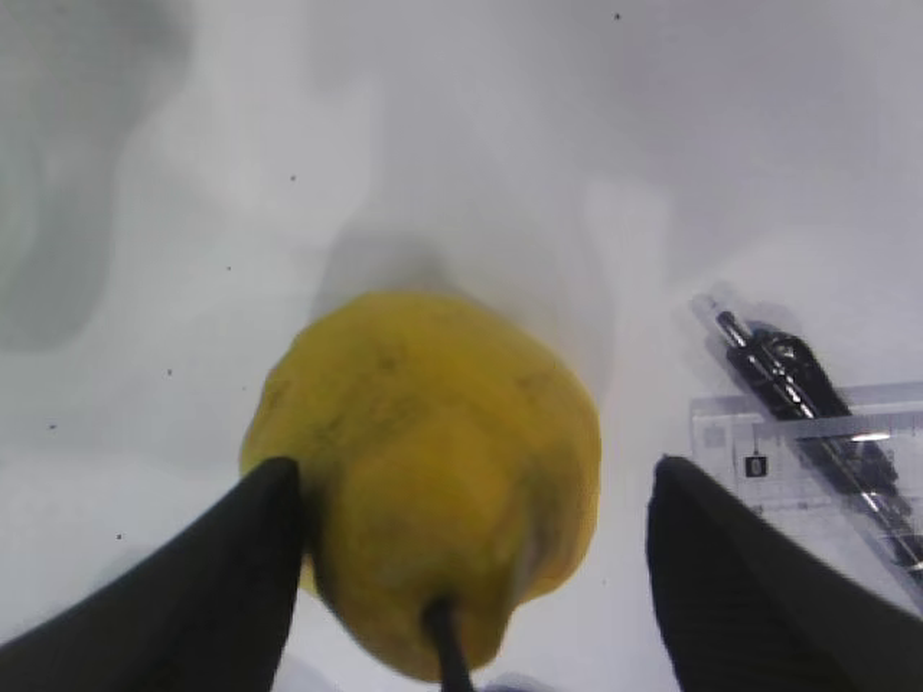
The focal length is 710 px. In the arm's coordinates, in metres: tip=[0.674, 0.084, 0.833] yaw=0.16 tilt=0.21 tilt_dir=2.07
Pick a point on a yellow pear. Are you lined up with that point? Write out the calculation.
Yellow pear: pixel (440, 436)
Where the gripper would land: (475, 509)
Offset right in the image ≈ -0.006 m
Offset up in the image ≈ 0.016 m
Image right, in the arm's axes = (cos(yaw), sin(yaw)) = (cos(0.16), sin(0.16)) = (0.987, 0.159)
Image up, in the arm's axes = (-sin(yaw), cos(yaw)) = (-0.159, 0.987)
Move = offset right × image right + offset up × image up = -0.006 × (0.987, 0.159) + 0.016 × (-0.159, 0.987) = (-0.008, 0.015) m
Target = tip + move = (0.674, 0.084) + (-0.008, 0.015) = (0.666, 0.099) m
Distance to move = √((-0.008)² + 0.015²) = 0.017 m
Lined up (within 0.02 m)? 0.017 < 0.02, so yes
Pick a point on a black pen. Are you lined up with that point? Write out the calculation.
Black pen: pixel (776, 366)
Where the gripper would land: (475, 509)
Offset right in the image ≈ 0.065 m
Offset up in the image ≈ 0.015 m
Image right, in the arm's axes = (cos(yaw), sin(yaw)) = (cos(0.16), sin(0.16)) = (0.987, 0.159)
Image up, in the arm's axes = (-sin(yaw), cos(yaw)) = (-0.159, 0.987)
Move = offset right × image right + offset up × image up = 0.065 × (0.987, 0.159) + 0.015 × (-0.159, 0.987) = (0.062, 0.025) m
Target = tip + move = (0.674, 0.084) + (0.062, 0.025) = (0.736, 0.109) m
Distance to move = √(0.062² + 0.025²) = 0.067 m
Lined up (within 0.02 m)? 0.067 ≥ 0.02, so no
